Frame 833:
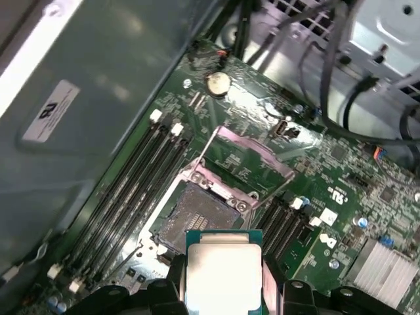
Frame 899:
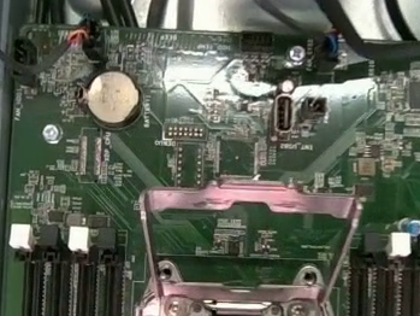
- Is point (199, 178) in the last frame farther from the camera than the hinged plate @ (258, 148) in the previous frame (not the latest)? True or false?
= False.
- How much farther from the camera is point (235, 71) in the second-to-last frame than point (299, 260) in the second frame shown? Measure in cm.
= 4.8
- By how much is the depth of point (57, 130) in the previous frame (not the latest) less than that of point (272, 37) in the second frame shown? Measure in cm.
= 6.6
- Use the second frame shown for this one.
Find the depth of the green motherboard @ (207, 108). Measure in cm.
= 19.3
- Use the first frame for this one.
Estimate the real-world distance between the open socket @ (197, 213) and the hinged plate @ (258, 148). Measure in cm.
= 7.7
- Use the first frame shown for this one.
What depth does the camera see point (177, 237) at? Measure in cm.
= 22.1
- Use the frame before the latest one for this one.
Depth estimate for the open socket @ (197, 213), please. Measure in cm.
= 22.3
